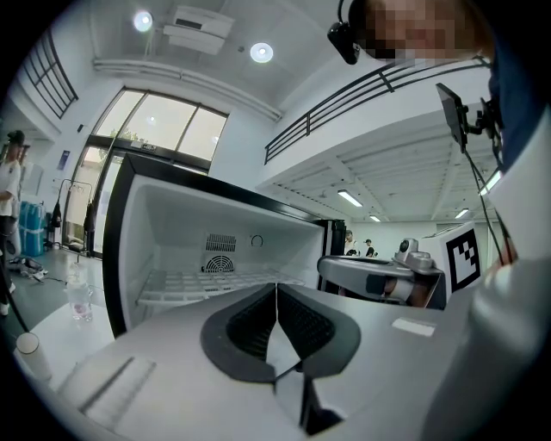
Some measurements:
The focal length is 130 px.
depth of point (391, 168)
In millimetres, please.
approx. 1818 mm
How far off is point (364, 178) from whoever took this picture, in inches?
approx. 95 in
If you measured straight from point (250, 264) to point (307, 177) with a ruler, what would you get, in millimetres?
approx. 2836 mm
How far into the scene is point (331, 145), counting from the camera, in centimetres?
approx. 151 cm
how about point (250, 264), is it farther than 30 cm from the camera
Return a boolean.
true
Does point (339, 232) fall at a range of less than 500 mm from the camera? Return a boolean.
true
